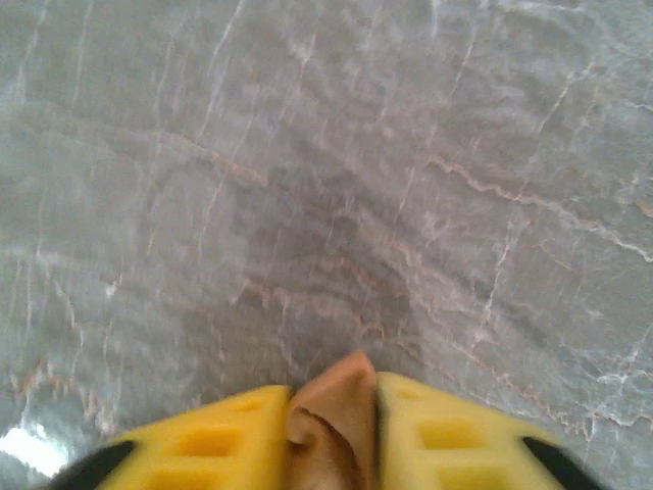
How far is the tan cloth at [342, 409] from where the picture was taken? 80 mm
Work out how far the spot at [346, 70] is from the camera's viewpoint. 90 mm
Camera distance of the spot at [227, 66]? 88 mm
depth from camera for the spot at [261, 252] 92 mm
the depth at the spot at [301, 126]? 90 mm
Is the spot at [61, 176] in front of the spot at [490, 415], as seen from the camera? nope
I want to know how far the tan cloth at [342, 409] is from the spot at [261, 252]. 38 mm
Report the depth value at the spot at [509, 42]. 92 mm
